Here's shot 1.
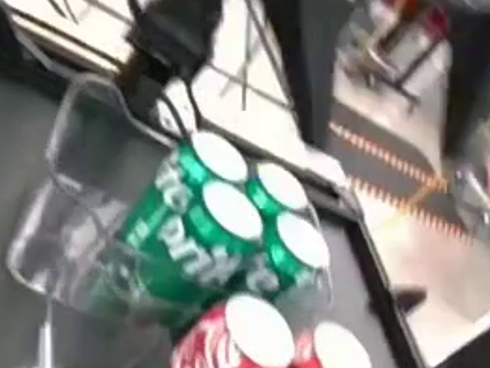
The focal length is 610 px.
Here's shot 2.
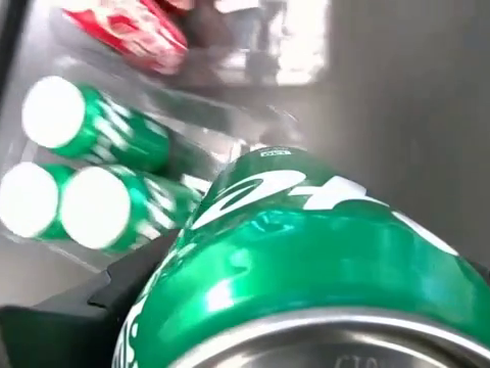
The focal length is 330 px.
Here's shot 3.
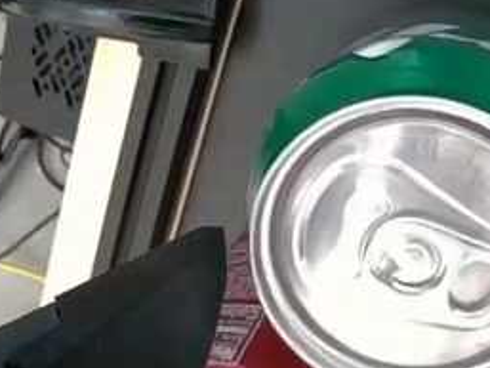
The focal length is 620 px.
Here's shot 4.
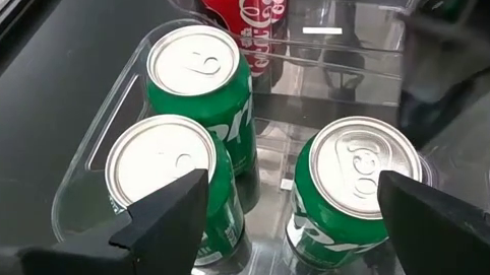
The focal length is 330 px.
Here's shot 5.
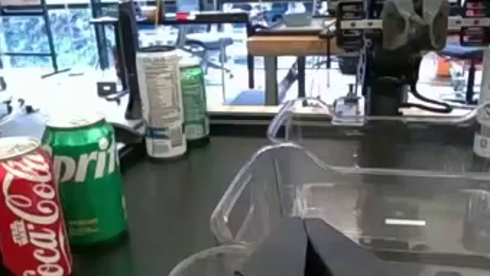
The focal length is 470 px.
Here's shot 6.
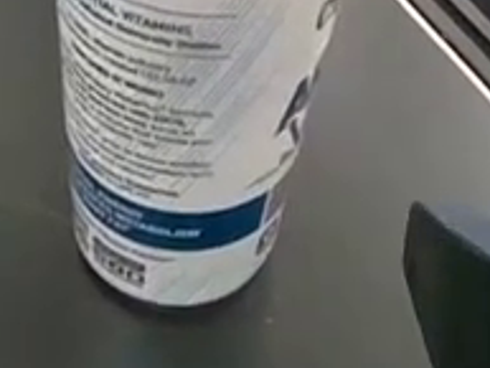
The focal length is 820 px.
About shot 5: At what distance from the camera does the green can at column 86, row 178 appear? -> 0.42 metres.
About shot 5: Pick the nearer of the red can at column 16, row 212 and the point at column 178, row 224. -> The red can at column 16, row 212.
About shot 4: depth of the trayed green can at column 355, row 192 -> 0.15 metres.
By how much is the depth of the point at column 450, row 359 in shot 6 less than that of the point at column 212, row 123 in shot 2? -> 0.26 metres.
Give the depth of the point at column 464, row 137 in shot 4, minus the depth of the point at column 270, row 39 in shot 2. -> -0.06 metres.
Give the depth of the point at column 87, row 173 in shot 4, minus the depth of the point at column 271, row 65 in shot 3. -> 0.10 metres.
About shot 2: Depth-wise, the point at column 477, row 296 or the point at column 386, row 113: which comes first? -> The point at column 477, row 296.
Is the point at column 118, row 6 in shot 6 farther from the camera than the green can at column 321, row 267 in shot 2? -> Yep.
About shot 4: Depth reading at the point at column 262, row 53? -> 0.31 metres.
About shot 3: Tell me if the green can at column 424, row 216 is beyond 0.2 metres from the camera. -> Nope.
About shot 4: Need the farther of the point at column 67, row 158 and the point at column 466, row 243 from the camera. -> The point at column 67, row 158.
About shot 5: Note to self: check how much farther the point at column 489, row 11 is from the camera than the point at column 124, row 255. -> 0.09 metres.
